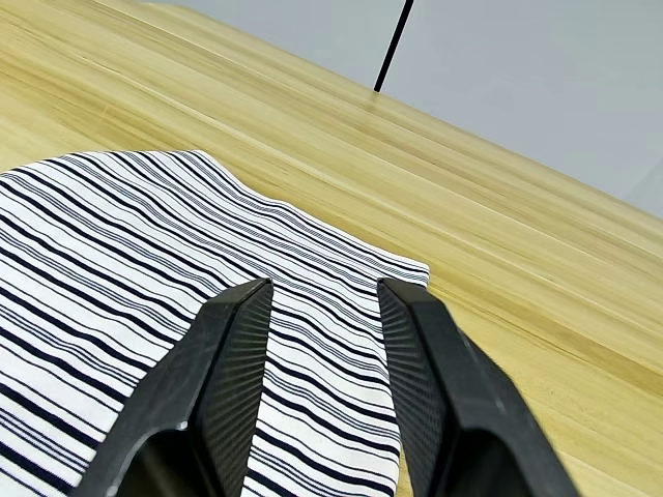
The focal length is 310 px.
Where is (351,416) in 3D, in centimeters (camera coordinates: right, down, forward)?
(1.1, 8.3, 17.5)

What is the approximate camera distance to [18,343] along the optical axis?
153 mm

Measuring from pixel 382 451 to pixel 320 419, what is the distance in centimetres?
3.6

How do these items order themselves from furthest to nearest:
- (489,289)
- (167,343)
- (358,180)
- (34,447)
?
(358,180)
(489,289)
(167,343)
(34,447)

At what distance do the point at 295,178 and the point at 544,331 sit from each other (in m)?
0.285

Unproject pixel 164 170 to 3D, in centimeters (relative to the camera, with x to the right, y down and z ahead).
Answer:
(-14.8, -8.6, 27.9)

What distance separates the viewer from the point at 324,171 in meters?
0.379

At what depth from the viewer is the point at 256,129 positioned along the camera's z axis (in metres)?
0.403

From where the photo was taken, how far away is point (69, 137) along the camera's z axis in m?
0.275

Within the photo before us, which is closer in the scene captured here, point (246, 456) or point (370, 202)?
point (246, 456)

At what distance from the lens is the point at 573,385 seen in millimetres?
245

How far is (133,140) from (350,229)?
0.225 metres

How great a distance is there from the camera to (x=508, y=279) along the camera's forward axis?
32.9cm

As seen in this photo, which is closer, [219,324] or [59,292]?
[219,324]

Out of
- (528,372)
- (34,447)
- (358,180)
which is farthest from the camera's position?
(358,180)

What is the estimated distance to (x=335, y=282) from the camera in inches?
9.78

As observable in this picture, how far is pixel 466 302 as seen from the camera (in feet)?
0.920

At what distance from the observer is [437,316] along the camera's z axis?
0.070 metres

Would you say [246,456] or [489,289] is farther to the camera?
[489,289]

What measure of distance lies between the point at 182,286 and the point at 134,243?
48 millimetres

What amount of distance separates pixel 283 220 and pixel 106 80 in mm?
300

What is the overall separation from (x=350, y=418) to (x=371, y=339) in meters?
0.059

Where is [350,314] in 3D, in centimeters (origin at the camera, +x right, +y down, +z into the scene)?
(1.4, 3.4, 23.0)
